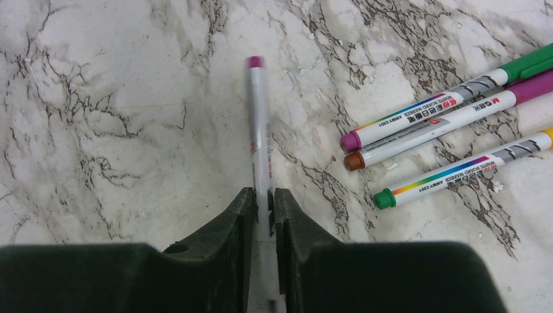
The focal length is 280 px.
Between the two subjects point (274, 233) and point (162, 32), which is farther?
point (162, 32)

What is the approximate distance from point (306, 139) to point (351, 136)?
0.97 inches

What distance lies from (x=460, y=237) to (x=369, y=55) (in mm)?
114

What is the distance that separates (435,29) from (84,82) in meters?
0.211

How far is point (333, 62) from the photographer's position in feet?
0.545

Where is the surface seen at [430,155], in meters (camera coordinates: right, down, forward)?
(0.085, -0.002, 0.158)

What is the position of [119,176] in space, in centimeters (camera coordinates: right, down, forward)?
(-8.8, 1.0, 15.5)

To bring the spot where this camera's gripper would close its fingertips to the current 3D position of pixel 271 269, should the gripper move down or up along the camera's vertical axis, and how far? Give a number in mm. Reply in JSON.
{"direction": "down", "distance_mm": 39}

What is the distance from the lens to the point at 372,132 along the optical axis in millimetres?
150

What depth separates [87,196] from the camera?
153 millimetres

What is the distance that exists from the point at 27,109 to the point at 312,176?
0.167 metres

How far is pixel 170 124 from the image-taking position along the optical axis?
0.160 metres

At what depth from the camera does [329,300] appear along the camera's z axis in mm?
31

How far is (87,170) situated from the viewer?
0.155 metres

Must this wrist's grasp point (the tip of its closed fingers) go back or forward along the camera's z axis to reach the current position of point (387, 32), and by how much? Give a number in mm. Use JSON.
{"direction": "forward", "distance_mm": 20}

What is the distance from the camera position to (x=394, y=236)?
15.1cm

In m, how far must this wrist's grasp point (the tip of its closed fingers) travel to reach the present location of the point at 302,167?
0.025

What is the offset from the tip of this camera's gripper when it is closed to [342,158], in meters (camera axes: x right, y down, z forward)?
(0.042, -0.019, 0.008)

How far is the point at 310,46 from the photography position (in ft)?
0.550

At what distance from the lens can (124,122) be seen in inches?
6.28

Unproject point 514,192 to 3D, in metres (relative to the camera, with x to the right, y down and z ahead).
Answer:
(0.131, 0.019, 0.155)

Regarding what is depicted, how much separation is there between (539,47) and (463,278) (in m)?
0.210

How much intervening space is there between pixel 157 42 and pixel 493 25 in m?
0.204
